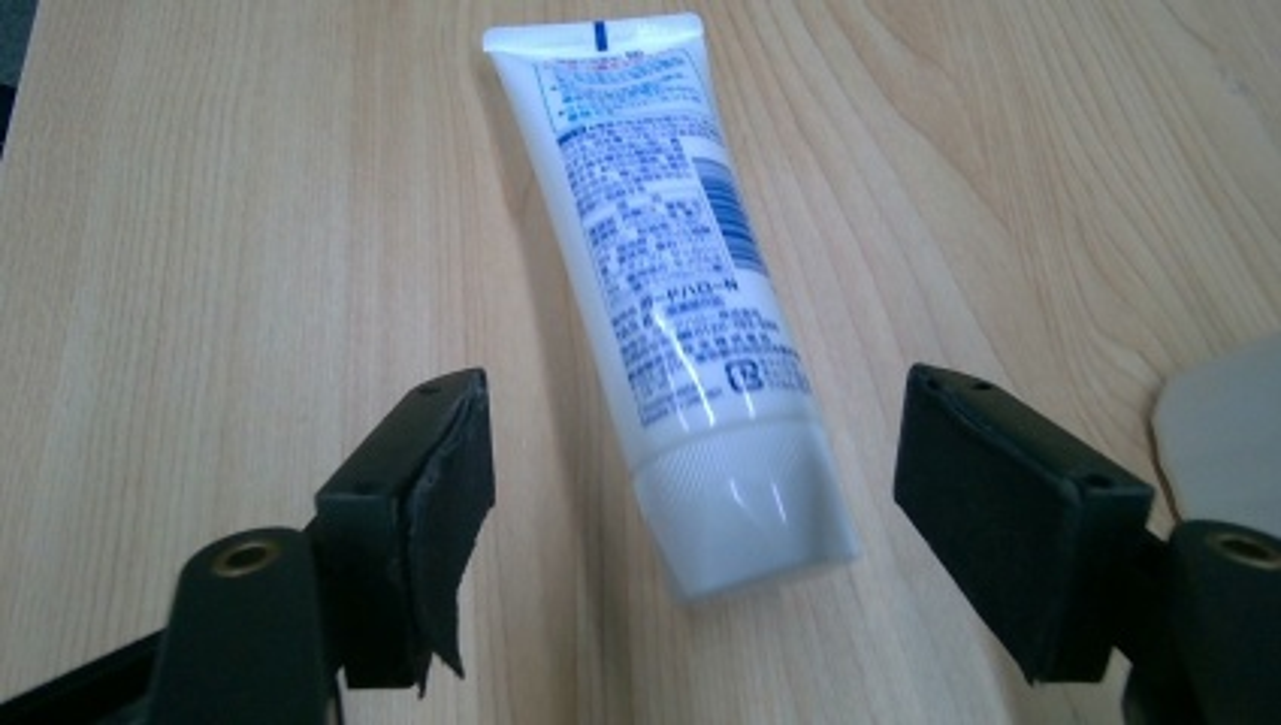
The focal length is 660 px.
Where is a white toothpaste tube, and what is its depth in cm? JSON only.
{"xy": [605, 83], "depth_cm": 15.6}
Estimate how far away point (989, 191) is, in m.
0.187
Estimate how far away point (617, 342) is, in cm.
13.5
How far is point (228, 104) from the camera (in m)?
0.175
